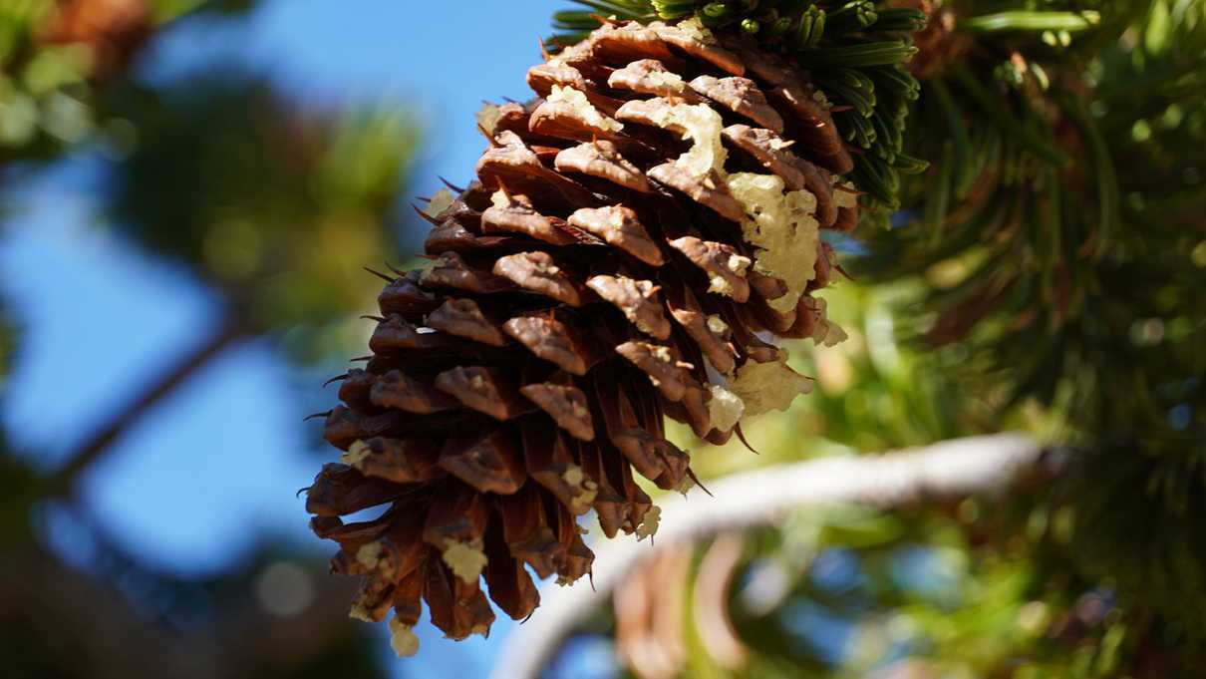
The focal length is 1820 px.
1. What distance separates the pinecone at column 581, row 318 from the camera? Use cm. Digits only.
20.9
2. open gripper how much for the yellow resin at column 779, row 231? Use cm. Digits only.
0.8
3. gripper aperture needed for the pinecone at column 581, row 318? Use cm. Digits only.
4.3
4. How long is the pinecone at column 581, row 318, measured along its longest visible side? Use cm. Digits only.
7.9
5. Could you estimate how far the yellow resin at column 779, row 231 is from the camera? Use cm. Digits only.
20.9
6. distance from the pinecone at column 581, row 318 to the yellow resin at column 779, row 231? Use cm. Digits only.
2.5
